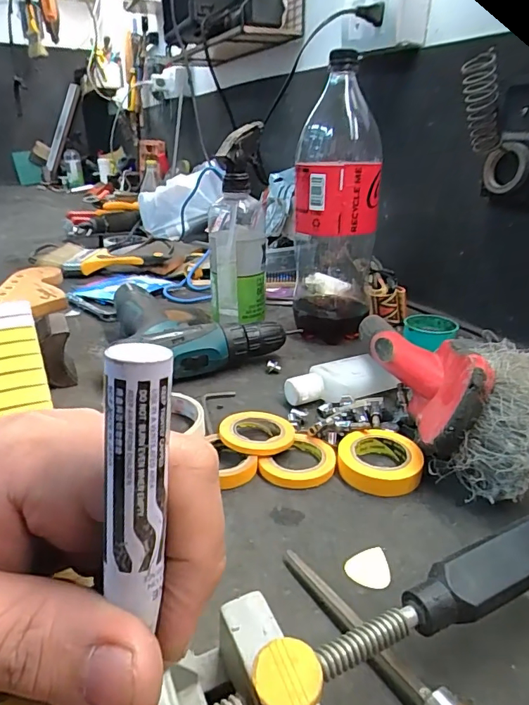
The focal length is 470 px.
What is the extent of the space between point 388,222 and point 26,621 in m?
0.693

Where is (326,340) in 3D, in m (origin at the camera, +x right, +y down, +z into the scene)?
(0.076, -0.015, 0.573)

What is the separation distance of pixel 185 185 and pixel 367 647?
1.000 meters

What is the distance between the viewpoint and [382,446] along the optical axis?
369mm

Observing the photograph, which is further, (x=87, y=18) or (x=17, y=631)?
(x=87, y=18)

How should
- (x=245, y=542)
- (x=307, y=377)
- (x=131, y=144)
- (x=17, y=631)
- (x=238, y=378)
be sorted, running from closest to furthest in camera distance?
1. (x=17, y=631)
2. (x=245, y=542)
3. (x=307, y=377)
4. (x=238, y=378)
5. (x=131, y=144)

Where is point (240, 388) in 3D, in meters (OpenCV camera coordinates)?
(-0.023, 0.035, 0.469)

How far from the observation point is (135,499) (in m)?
0.107

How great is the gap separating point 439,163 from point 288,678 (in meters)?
0.615

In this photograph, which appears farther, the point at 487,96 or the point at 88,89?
the point at 88,89

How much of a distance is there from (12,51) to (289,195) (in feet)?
6.511

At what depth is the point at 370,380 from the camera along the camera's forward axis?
43.7 centimetres

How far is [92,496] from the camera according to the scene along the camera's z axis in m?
0.119

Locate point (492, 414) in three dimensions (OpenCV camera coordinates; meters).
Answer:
(0.144, 0.039, 0.298)

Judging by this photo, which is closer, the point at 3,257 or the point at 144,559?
the point at 144,559

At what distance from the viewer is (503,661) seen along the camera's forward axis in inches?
8.89

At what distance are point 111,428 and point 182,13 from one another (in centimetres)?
114.9

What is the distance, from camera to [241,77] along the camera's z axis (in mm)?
1013

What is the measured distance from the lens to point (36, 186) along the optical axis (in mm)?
2263

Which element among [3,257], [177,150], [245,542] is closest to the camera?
[245,542]

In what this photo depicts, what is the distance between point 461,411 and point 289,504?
0.421ft

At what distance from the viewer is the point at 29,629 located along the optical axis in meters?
0.110

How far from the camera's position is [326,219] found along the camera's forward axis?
1.642ft
